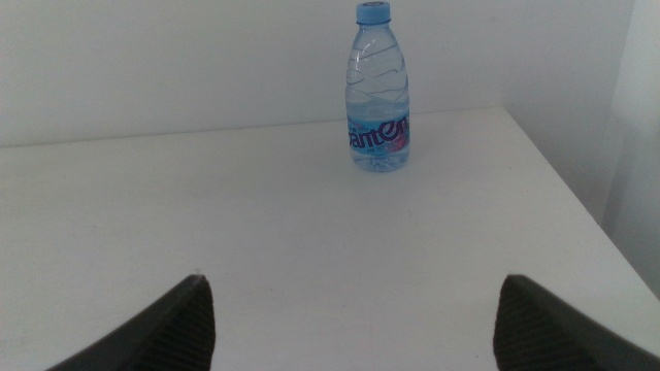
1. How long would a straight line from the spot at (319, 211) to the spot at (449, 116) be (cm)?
~26.2 cm
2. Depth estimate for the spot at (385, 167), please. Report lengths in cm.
~49.2 cm
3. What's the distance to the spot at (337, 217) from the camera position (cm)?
~43.3 cm
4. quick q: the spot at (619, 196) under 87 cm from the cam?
yes
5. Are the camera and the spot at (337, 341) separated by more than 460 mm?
no
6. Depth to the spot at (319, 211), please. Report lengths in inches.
~17.5 in
